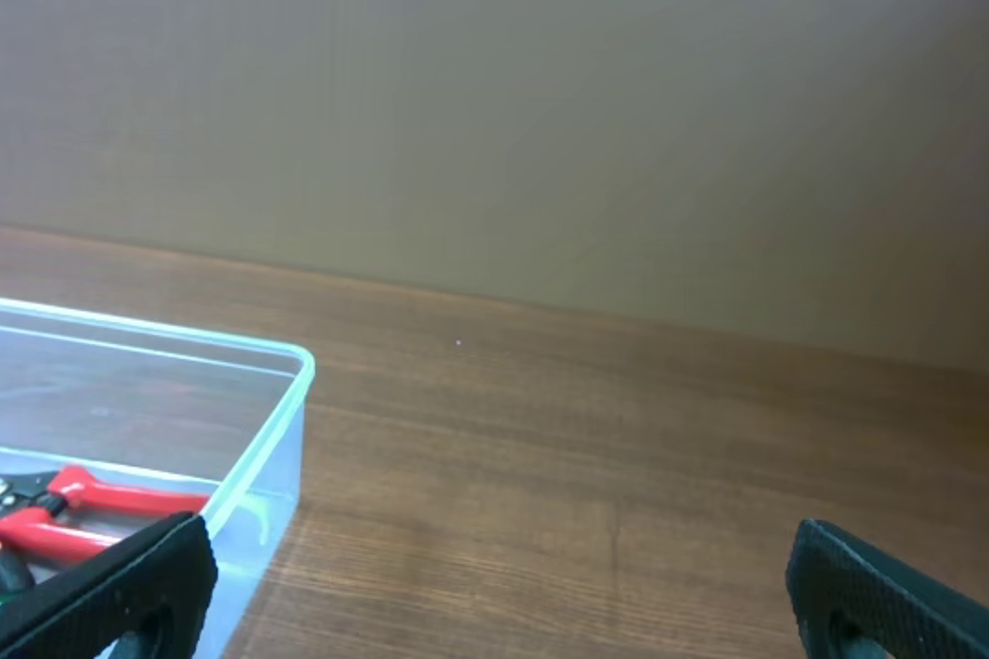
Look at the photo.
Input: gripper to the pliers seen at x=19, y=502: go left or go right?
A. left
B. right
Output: A
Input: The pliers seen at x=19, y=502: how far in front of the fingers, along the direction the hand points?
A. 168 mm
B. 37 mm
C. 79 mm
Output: A
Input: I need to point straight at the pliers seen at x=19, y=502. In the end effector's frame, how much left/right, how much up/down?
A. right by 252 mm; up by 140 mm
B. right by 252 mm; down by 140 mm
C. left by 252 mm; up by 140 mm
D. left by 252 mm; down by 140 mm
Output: D
